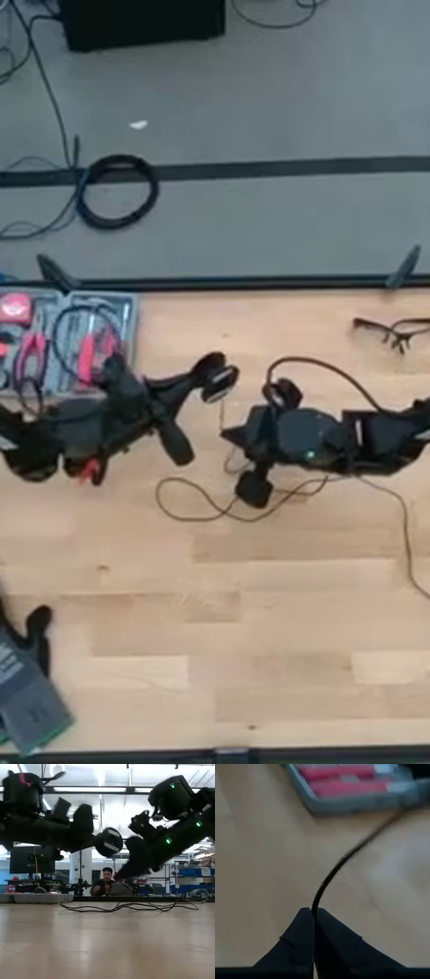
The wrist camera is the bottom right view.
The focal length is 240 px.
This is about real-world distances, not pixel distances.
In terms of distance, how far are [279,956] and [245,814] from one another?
23.4 cm

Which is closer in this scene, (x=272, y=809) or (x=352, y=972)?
(x=352, y=972)

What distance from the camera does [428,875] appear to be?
24.3 centimetres

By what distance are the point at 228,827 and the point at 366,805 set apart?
6.36 inches

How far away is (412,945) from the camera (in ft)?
0.612

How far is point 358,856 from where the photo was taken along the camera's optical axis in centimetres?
24.5

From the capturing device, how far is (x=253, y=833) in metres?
0.245

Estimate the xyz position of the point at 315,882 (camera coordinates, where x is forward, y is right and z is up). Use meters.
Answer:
(0.213, -0.007, -0.010)

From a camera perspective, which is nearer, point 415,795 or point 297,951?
point 297,951

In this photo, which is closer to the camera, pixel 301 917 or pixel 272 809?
pixel 301 917

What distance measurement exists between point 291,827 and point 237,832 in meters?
0.058

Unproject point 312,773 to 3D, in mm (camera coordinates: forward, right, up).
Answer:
(304, -14, 125)

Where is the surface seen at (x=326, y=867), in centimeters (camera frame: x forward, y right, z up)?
(22.8, 0.3, 0.4)

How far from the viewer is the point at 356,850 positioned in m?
0.252

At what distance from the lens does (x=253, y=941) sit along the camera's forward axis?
16.5cm

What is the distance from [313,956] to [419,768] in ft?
1.214

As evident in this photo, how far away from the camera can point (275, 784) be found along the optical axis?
32.0 centimetres

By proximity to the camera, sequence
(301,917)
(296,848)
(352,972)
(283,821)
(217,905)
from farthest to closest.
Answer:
(283,821), (296,848), (217,905), (301,917), (352,972)

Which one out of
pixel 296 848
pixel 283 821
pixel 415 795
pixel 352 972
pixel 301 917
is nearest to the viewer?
pixel 352 972

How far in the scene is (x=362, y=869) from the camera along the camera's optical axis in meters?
0.234

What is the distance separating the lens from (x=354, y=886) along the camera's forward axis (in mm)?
218

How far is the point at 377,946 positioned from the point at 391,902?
4.6 cm

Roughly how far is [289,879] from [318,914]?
11.7 cm
